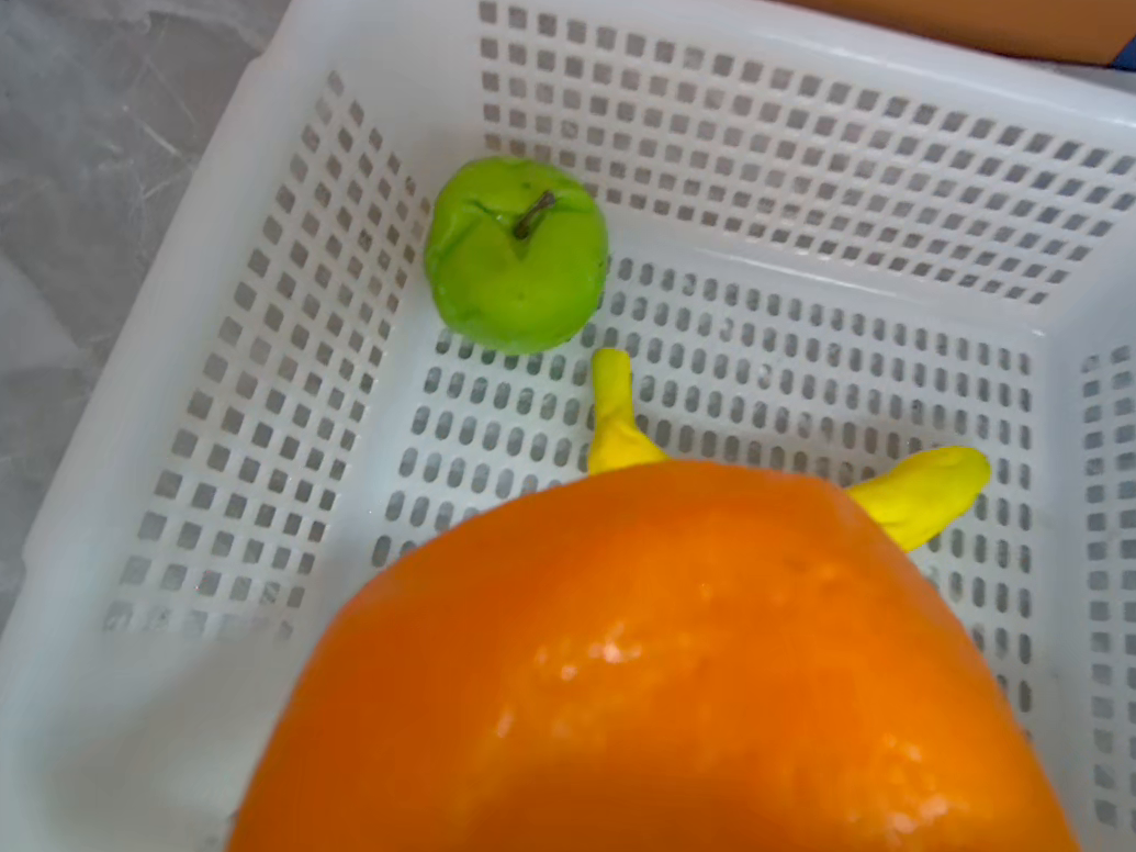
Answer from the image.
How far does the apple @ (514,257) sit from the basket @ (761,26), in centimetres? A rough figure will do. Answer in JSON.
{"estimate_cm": 11}
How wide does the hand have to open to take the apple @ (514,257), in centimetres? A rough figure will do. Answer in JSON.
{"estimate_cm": 6}
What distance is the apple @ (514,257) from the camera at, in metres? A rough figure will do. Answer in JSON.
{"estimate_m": 0.25}
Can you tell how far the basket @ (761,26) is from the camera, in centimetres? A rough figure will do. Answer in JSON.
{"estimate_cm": 25}
